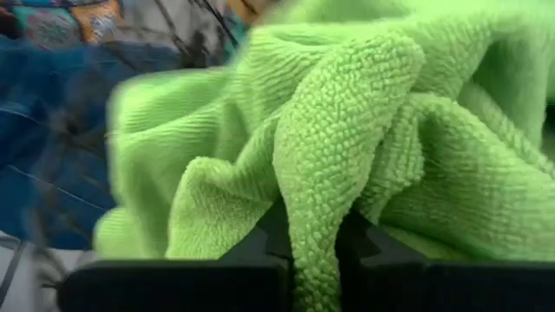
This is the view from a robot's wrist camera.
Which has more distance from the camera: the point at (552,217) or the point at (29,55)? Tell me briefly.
the point at (29,55)

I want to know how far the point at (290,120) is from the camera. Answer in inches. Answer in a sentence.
I'd say 3.0 inches.

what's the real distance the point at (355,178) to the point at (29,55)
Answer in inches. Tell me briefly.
Close to 26.1 inches.

